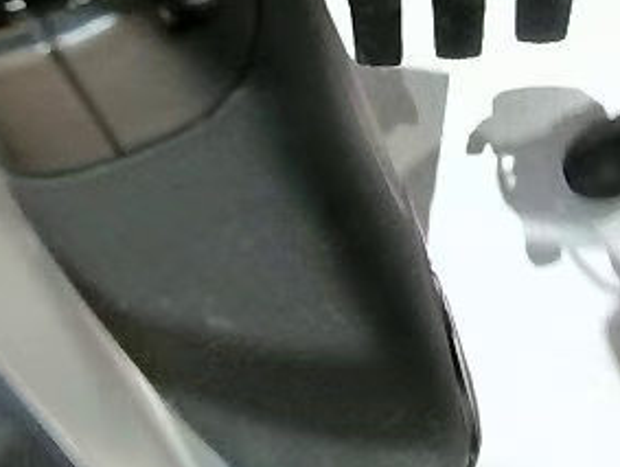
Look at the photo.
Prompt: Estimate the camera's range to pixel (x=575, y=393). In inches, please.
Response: 25.2

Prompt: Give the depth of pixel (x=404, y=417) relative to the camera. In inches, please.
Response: 4.6

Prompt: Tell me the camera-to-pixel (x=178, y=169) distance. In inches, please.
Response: 2.8

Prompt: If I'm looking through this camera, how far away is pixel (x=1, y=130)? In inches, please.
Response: 2.7

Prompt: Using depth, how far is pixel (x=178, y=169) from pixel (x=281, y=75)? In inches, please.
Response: 0.6

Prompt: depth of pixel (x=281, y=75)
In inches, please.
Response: 2.5

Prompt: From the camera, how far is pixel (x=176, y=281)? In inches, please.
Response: 3.4

